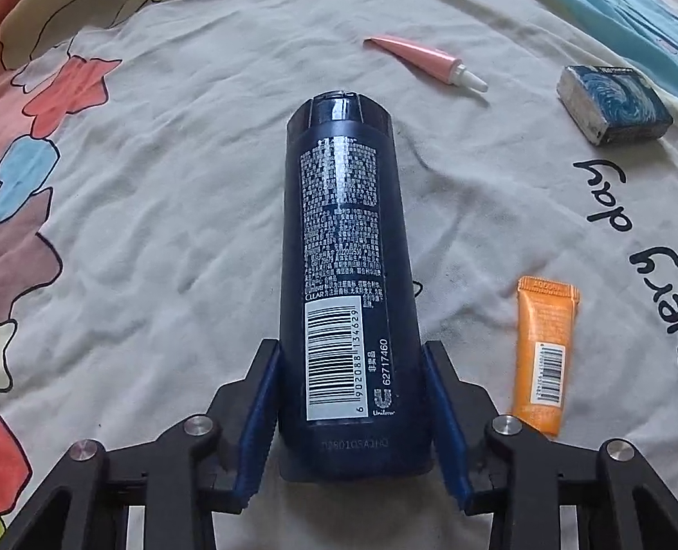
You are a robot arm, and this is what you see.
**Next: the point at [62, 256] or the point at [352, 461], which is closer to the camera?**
The point at [352, 461].

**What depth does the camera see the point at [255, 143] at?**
0.167 m.

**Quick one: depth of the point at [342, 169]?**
0.123 m.

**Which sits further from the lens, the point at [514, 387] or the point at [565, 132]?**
The point at [565, 132].

